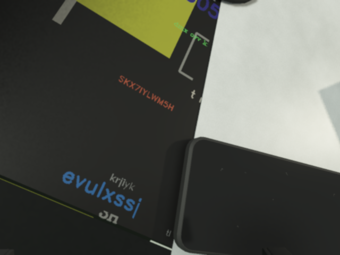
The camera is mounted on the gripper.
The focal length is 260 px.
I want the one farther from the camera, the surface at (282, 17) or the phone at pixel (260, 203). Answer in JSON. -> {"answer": "surface at (282, 17)"}
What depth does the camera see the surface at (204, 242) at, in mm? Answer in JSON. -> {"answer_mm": 153}
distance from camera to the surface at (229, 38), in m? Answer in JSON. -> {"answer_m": 0.20}
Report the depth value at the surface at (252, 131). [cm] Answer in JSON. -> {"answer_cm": 19}
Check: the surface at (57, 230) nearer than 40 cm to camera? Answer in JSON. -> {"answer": false}
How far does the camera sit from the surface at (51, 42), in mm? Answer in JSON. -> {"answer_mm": 148}
